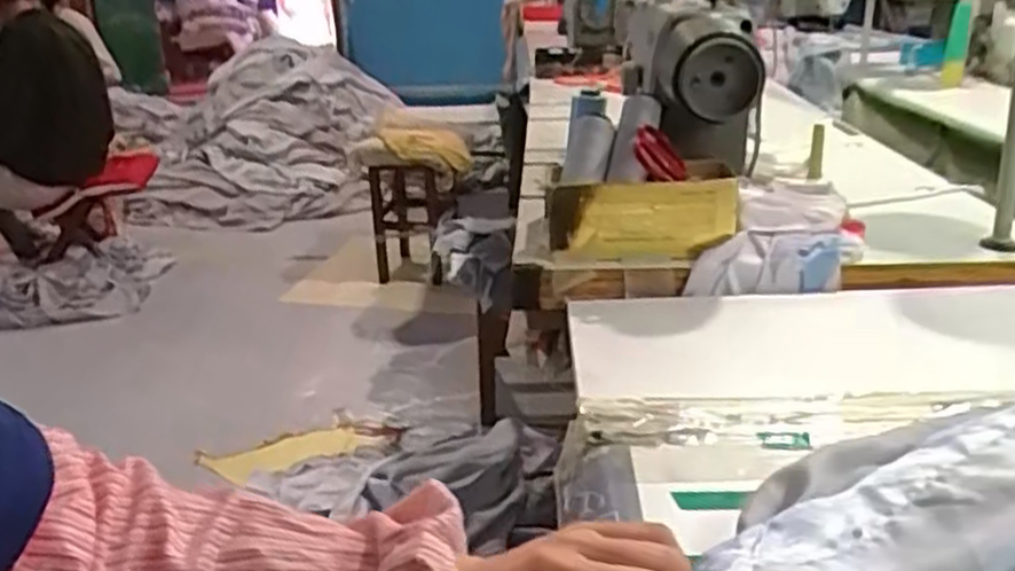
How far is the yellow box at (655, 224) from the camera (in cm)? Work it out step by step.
Endpoints: (549, 227), (738, 218)
Real size ~ 18.0 cm
Size in pixels = sqrt((738 - 549)**2 + (227 - 218)**2) = 189 px
Focal length ~ 890 px
Distance = focal length * real size / size in pixels = 890 * 18.0 / 189 = 84.8 cm
